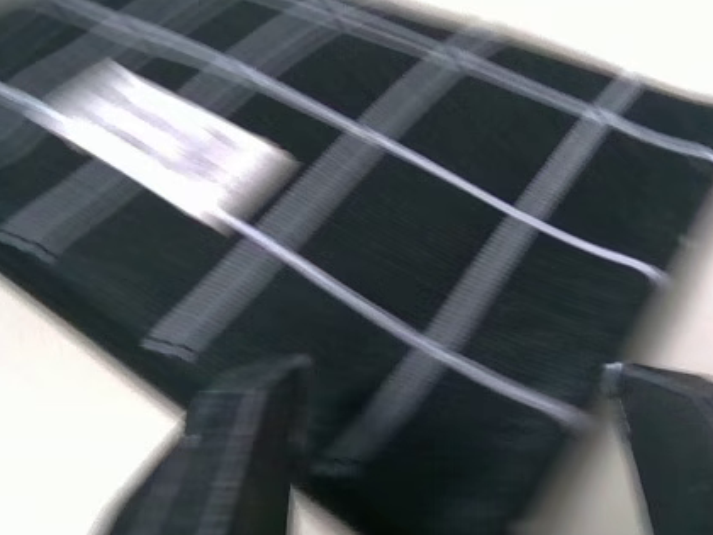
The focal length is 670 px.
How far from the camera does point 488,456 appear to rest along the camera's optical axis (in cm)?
12.4

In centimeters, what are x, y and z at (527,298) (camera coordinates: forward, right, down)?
(14.3, 3.7, 0.7)

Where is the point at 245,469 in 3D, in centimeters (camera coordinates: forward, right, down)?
(6.9, -1.1, 2.1)

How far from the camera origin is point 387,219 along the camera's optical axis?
0.531 ft

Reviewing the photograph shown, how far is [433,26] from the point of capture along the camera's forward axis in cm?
21.2

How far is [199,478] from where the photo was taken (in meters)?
0.069

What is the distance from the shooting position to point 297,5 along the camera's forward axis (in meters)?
0.225

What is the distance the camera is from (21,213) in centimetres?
18.1

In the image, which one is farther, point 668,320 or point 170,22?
point 170,22

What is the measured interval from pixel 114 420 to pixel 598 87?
0.152m

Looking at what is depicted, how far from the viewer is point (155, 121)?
194mm

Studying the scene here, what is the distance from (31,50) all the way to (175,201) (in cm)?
9.2

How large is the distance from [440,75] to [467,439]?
0.112m

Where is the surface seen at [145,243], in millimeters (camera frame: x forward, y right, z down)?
(167, -50, -6)

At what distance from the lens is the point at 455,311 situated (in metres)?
0.142

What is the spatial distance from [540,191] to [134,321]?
0.330 feet

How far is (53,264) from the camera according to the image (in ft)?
0.562

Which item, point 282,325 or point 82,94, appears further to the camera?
point 82,94

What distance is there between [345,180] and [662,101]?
0.300 ft

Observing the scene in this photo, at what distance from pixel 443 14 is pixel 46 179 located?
5.00 inches

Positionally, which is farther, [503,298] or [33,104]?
[33,104]
